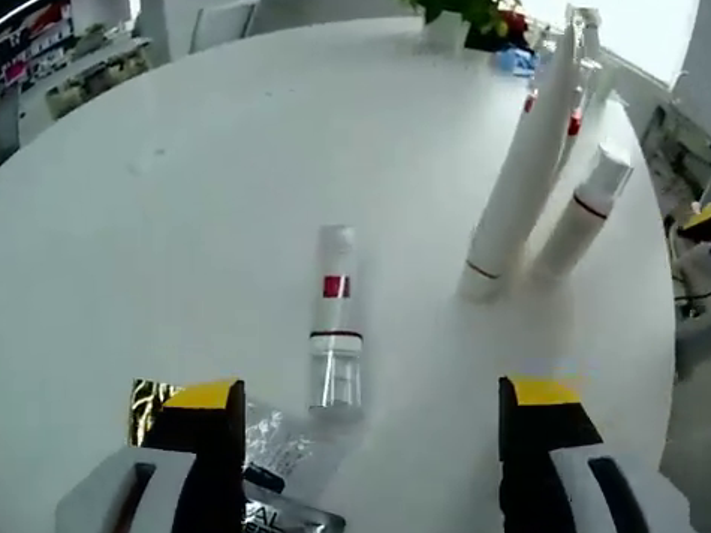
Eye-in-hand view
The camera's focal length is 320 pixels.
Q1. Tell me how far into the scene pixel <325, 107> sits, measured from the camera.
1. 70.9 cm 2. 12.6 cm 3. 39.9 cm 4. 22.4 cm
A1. 3. 39.9 cm

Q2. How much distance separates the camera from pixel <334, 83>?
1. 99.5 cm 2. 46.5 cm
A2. 2. 46.5 cm

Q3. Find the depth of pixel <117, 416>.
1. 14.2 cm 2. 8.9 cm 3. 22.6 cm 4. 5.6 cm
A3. 1. 14.2 cm

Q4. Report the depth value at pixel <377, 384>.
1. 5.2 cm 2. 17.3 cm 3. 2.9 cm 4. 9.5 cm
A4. 2. 17.3 cm

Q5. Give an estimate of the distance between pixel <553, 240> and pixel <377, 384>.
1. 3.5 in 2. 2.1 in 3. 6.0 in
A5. 3. 6.0 in

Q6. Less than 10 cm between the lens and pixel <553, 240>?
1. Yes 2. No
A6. 2. No

